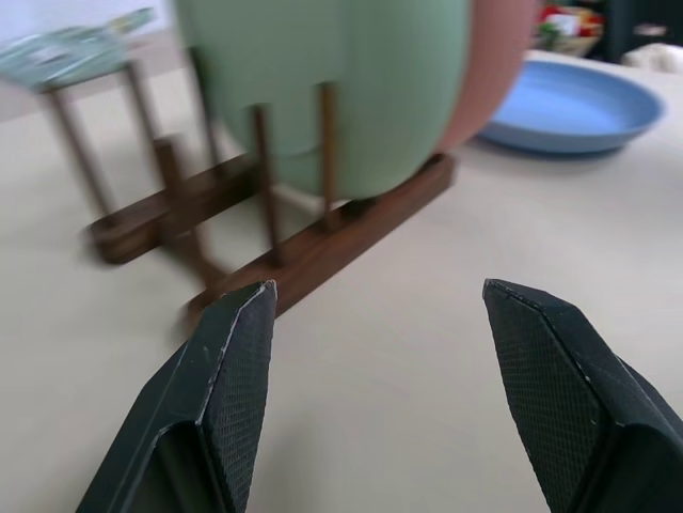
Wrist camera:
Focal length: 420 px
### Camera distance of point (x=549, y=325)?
73 mm.

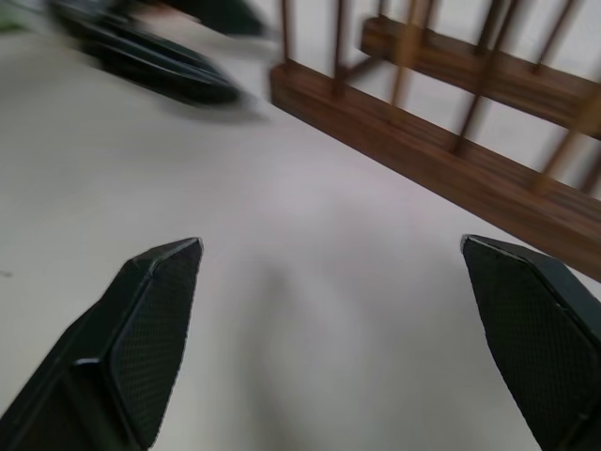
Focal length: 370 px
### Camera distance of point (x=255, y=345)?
131 mm.

